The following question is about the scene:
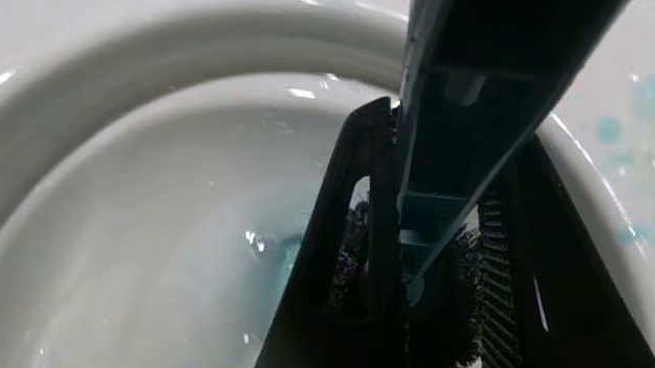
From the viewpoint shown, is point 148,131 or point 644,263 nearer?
point 644,263

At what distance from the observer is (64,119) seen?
278mm

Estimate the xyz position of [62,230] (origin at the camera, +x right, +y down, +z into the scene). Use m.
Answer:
(-0.122, 0.021, 0.321)

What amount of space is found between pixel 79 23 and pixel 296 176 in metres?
0.16

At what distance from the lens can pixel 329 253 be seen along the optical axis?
90mm

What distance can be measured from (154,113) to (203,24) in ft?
0.20

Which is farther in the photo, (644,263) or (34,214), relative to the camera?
(34,214)

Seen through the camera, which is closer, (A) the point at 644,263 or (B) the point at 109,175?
(A) the point at 644,263

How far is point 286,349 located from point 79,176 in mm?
252

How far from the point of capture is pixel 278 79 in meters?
0.30

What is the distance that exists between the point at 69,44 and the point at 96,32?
1.1cm

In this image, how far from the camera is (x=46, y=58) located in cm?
25.2

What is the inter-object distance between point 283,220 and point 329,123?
0.10 meters

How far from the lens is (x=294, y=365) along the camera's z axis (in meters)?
0.08

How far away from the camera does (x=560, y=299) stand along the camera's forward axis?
0.273 feet

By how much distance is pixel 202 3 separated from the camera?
25.3 cm

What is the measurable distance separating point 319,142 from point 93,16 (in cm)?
13.1

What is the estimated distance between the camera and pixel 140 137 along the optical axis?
31.2 centimetres

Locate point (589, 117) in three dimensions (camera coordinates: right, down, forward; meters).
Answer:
(0.097, -0.025, 0.237)

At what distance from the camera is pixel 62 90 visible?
0.868 feet

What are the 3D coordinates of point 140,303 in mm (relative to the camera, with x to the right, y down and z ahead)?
(-99, 64, 371)
